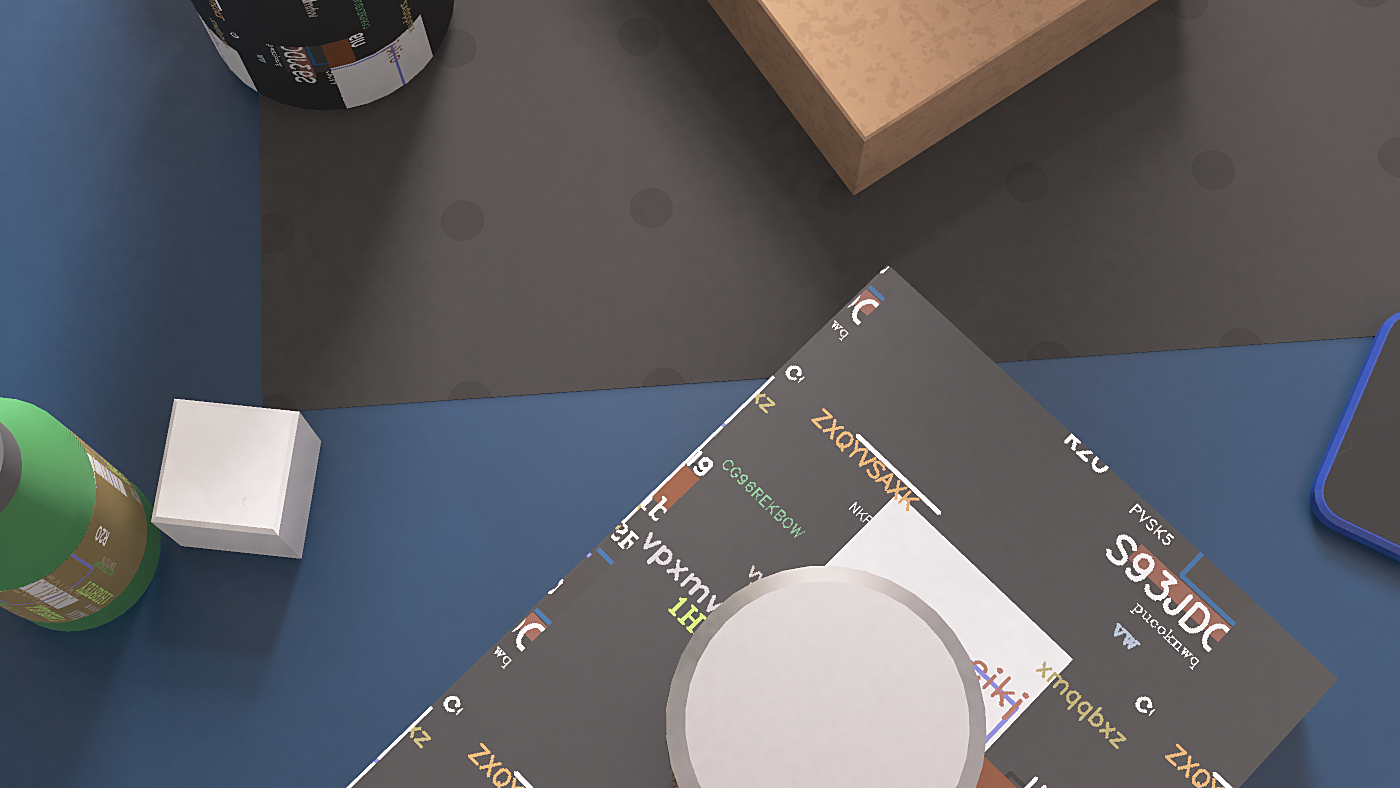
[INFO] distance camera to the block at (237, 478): 53.2 centimeters
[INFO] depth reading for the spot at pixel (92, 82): 60.2 centimeters
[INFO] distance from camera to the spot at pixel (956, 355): 55.0 centimeters
